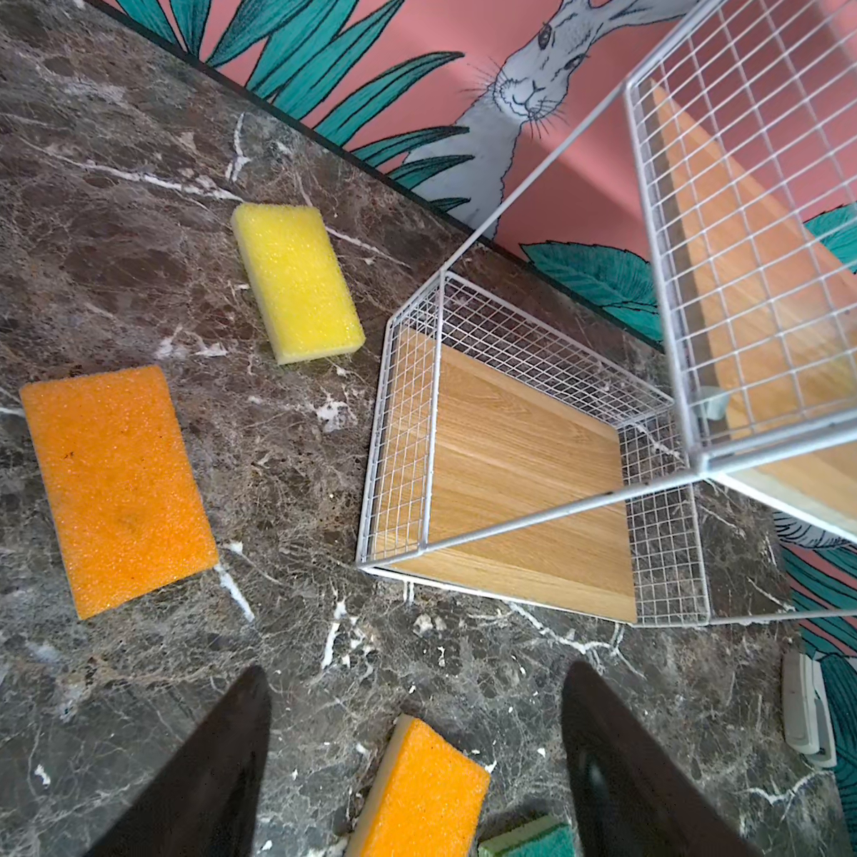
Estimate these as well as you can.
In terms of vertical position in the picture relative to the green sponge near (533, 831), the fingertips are further up.
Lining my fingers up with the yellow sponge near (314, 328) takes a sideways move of 7.4 centimeters to the left.
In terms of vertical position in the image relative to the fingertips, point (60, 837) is further down.
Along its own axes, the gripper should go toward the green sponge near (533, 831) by 8.3 centimeters to the right and 30.4 centimeters down.
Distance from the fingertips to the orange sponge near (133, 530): 21.8 centimeters.
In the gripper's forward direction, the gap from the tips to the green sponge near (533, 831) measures 11.3 centimeters.
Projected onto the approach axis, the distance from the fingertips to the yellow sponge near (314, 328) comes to 28.3 centimeters.
